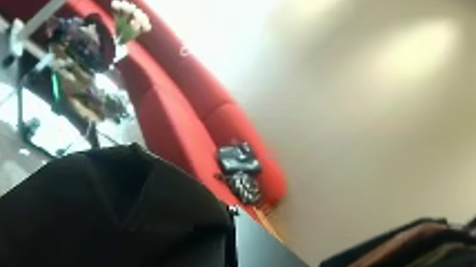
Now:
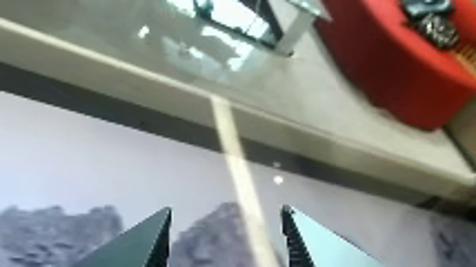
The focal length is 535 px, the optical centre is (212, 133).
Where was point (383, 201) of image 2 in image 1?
out of view
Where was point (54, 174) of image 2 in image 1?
out of view
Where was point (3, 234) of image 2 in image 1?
out of view
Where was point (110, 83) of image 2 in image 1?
out of view
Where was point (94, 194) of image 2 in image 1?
out of view
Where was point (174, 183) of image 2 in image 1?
out of view
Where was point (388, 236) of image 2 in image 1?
out of view
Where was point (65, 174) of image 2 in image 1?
out of view
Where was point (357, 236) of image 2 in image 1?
out of view
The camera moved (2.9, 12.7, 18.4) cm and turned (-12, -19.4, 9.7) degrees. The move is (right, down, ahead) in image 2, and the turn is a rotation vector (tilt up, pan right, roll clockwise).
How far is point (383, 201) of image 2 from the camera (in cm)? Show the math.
Same point in image 1: out of view, so can't triangulate
Depth ≈ 79.6 cm
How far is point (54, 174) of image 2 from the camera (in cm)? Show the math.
Same point in image 1: out of view, so can't triangulate
Depth ≈ 50.7 cm
